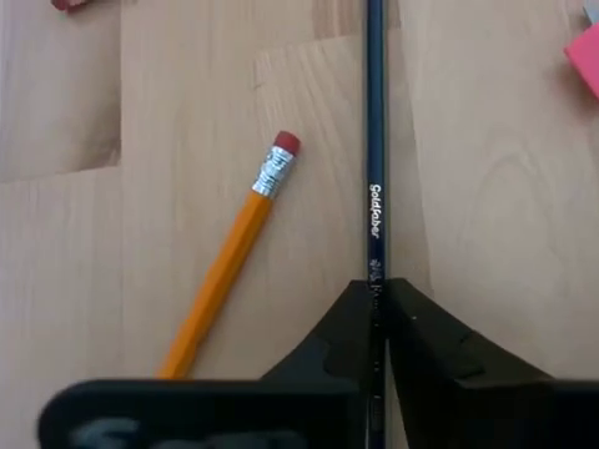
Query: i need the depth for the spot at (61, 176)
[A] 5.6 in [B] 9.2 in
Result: A
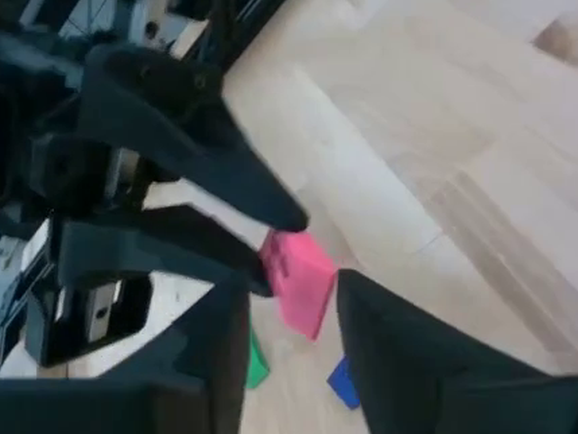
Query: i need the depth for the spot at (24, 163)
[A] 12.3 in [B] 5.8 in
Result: B
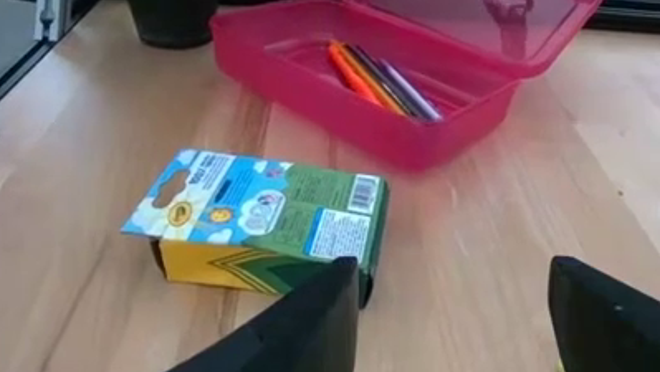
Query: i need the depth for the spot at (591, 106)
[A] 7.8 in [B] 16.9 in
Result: B
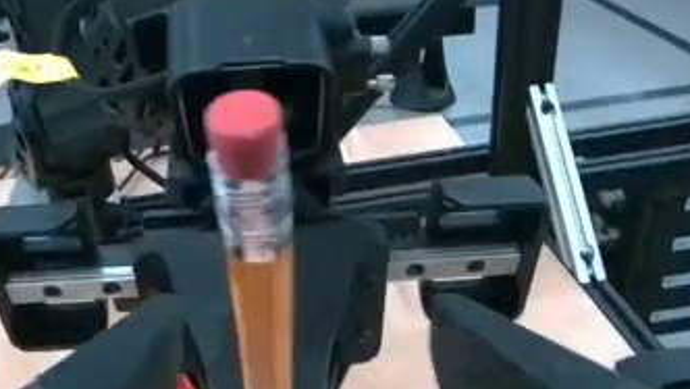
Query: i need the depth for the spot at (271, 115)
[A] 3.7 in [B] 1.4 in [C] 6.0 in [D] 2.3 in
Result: A
